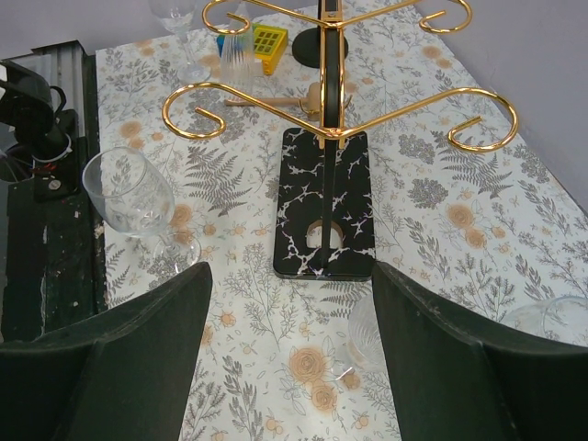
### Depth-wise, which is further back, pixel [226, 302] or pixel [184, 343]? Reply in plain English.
Pixel [226, 302], I'd say.

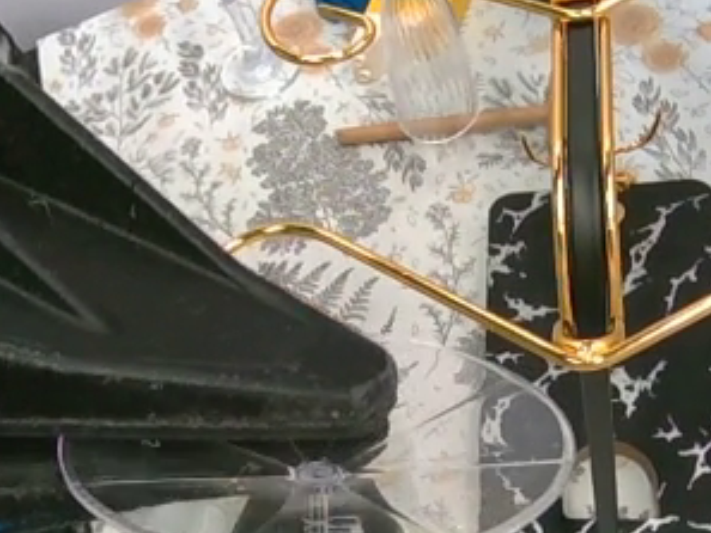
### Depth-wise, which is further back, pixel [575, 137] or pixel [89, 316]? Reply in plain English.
Pixel [575, 137], I'd say.

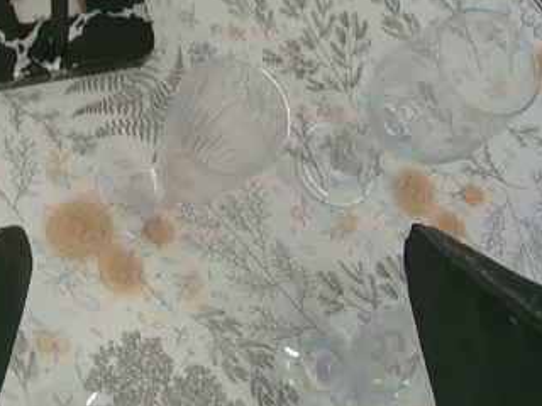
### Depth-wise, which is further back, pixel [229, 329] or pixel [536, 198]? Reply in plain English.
Pixel [536, 198], I'd say.

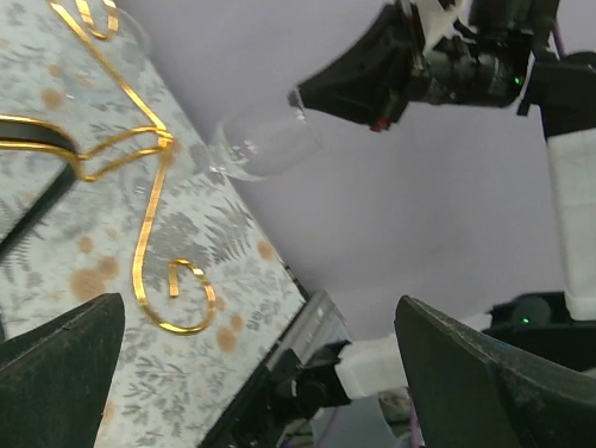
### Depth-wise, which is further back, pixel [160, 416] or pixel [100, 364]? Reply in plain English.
Pixel [160, 416], I'd say.

